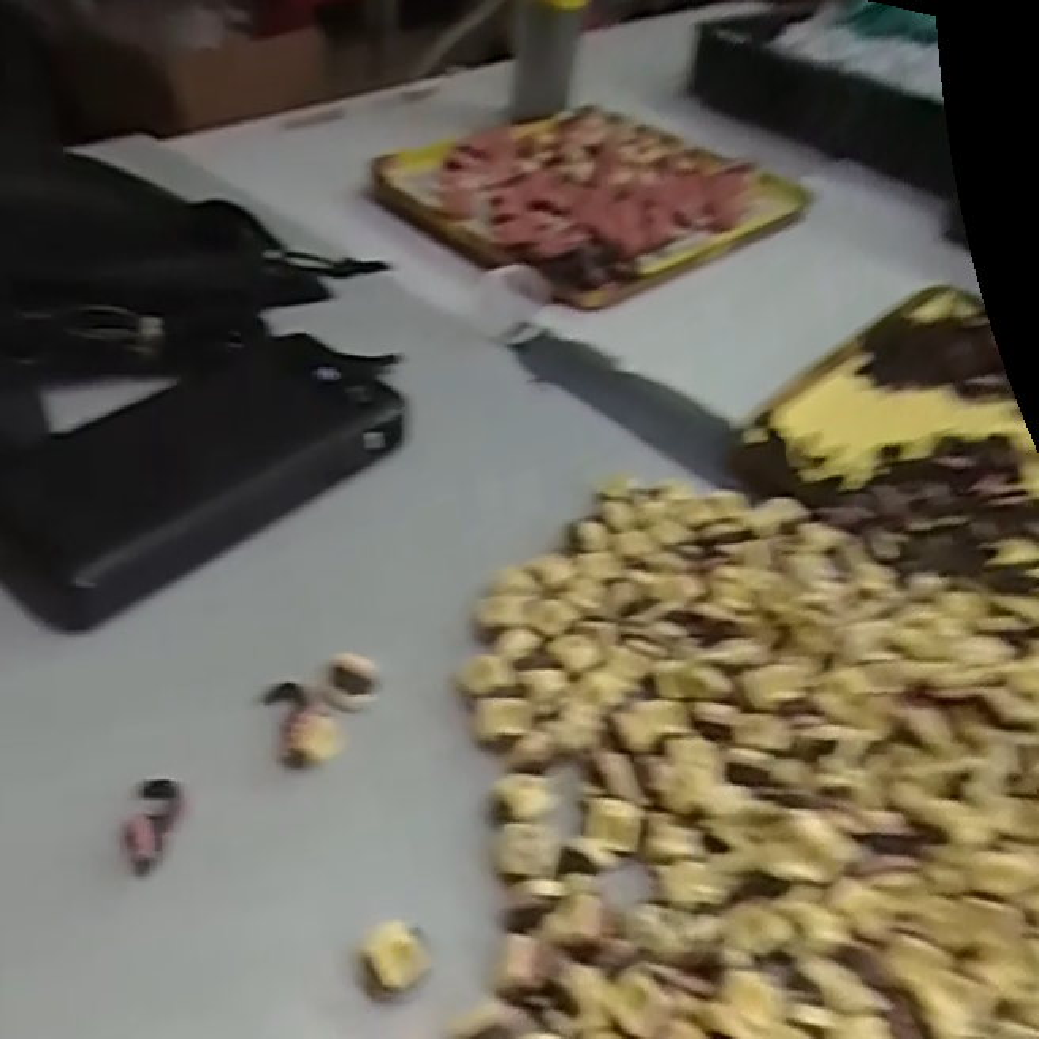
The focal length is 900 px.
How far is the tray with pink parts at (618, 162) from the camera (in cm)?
58.4
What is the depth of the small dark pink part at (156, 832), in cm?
25.2
